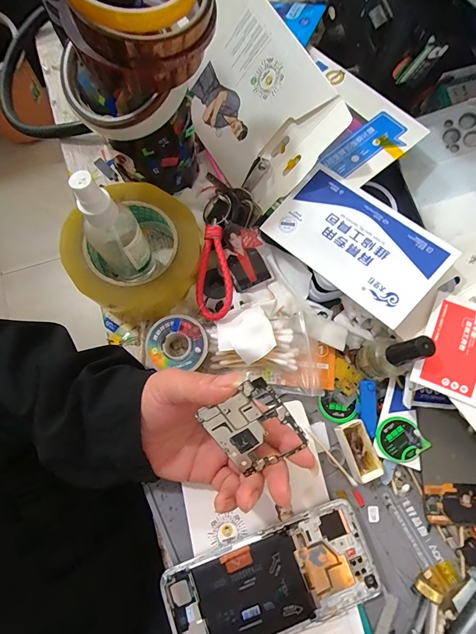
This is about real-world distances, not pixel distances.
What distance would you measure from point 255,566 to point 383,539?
0.377ft

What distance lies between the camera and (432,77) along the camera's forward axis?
309mm

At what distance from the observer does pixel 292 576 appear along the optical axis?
256mm

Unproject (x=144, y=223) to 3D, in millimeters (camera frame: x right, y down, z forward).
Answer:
(-97, -97, 336)

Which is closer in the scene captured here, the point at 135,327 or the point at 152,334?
the point at 152,334

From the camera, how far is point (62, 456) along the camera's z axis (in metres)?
0.23

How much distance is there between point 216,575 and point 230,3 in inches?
19.50

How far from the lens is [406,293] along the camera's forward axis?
0.26m

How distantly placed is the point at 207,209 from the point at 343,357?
19.8 centimetres

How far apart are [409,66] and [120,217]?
284 mm

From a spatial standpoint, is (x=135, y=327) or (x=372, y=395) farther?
(x=135, y=327)

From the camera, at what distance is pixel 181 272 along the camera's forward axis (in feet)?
0.96

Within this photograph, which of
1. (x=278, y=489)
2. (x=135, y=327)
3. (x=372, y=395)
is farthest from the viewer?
(x=135, y=327)

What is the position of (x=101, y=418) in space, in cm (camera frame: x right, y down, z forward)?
(-9.9, 7.4, 23.6)

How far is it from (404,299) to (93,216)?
0.777 ft

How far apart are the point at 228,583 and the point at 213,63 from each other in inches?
18.67

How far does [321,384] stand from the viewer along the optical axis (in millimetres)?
300

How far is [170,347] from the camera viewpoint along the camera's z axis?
12.36 inches

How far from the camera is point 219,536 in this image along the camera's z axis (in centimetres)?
26.9

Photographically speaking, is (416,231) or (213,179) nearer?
(416,231)

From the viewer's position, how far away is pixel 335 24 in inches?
14.43

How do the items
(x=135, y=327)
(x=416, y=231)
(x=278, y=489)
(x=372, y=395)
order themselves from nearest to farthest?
(x=278, y=489) → (x=416, y=231) → (x=372, y=395) → (x=135, y=327)

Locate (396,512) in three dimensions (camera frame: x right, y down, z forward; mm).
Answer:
(139, 172, 284)
